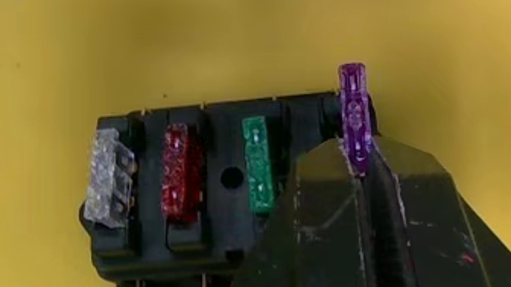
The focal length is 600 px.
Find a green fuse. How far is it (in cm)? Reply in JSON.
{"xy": [253, 126], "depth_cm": 12.4}
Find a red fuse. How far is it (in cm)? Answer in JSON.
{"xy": [181, 192], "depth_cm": 11.9}
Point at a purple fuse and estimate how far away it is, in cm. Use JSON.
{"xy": [355, 100], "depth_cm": 10.6}
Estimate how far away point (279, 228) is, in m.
0.07
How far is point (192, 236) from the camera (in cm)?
11.9
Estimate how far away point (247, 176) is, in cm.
12.5
